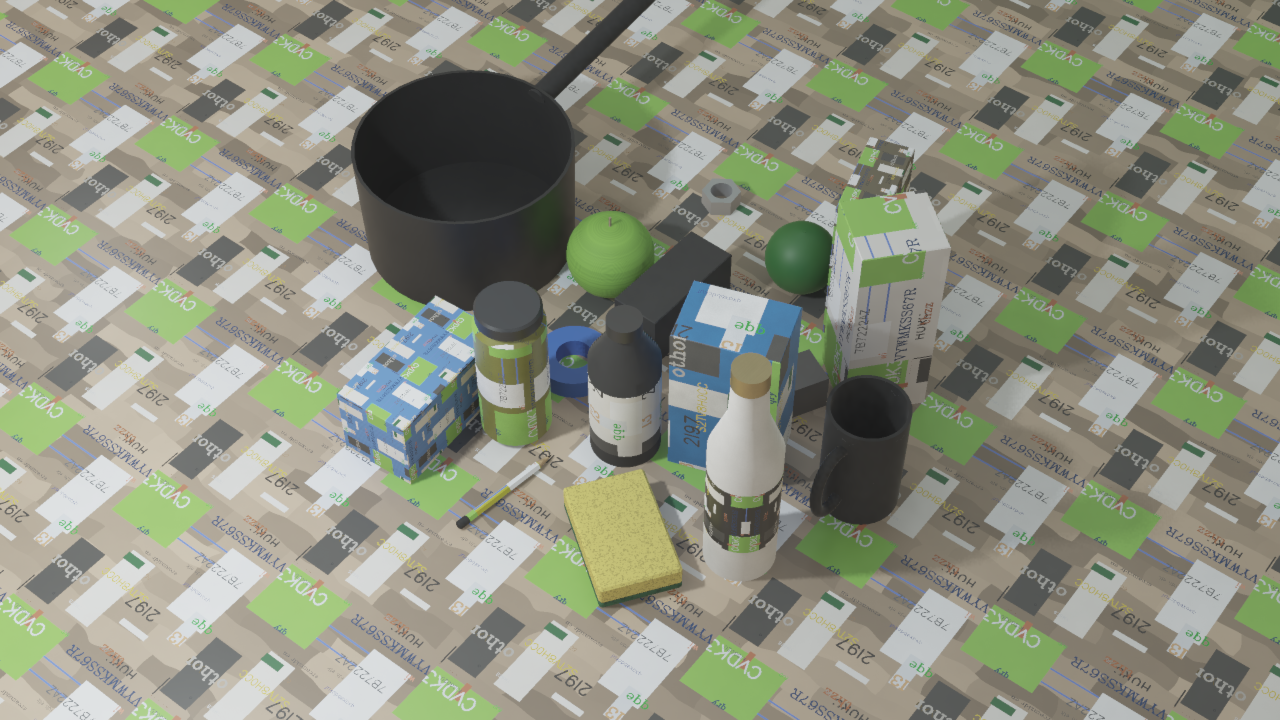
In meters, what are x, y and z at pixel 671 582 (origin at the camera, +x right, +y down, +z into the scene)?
(0.025, 0.178, 1.544)

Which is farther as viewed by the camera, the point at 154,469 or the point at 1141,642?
the point at 154,469

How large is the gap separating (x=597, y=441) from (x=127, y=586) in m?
0.400

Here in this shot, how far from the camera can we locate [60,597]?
5.080ft

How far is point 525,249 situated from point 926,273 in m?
0.370

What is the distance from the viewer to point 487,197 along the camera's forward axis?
6.029 ft

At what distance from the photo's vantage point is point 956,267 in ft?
5.851

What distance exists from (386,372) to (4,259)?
435 mm

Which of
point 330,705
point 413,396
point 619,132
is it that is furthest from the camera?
point 619,132

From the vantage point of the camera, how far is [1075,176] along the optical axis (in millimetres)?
1861

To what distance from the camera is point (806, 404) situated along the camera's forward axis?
166.2 centimetres

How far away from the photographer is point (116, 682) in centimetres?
149.8

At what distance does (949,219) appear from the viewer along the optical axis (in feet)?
5.983

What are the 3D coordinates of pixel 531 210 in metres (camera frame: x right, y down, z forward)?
(-0.094, -0.130, 1.679)

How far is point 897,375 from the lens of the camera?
1641mm

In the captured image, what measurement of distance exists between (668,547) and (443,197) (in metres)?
0.470

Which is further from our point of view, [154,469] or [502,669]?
[154,469]
